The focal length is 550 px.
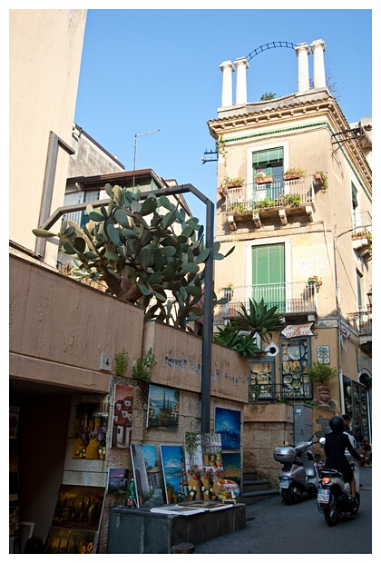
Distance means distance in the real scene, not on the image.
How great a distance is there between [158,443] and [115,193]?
15.0ft

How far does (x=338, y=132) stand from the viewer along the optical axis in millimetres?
21875

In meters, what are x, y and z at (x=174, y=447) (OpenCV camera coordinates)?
(-0.24, 2.54, 8.42)

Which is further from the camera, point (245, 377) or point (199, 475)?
point (245, 377)

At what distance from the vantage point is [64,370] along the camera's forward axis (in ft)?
21.8

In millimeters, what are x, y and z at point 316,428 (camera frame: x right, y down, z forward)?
(3869, 4512, 16891)

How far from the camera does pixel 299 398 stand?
18922 millimetres

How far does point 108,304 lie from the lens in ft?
25.1

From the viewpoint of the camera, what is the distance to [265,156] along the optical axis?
22172 mm

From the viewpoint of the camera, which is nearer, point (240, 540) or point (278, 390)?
point (240, 540)

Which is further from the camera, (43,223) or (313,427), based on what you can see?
(313,427)

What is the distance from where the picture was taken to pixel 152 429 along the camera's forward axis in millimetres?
8102

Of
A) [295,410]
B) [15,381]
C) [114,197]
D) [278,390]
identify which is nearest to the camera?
[15,381]

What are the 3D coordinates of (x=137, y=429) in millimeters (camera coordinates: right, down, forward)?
(-753, 2092, 7785)

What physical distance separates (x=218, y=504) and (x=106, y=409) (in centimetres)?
223

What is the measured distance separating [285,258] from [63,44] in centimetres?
1197

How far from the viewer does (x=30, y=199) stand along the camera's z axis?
10.2 metres

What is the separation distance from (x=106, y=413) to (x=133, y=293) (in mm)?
2971

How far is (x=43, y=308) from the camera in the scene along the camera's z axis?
21.2ft

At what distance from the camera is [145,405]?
26.5 ft

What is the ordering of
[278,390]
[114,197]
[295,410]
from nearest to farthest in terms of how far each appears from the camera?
[114,197] < [295,410] < [278,390]

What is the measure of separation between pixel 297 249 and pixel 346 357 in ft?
14.3

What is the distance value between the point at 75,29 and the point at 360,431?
16.2 m
